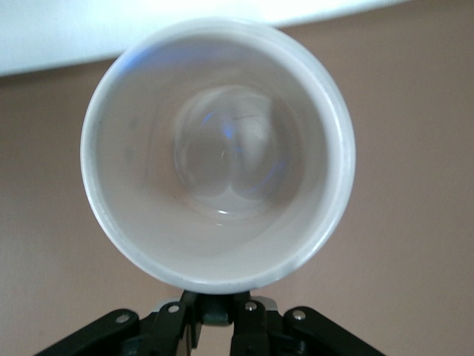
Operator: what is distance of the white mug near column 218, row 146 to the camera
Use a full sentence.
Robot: The estimated depth of the white mug near column 218, row 146 from the camera is 17.6 cm.
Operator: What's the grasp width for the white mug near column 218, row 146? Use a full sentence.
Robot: The width across the white mug near column 218, row 146 works out to 9.6 cm.
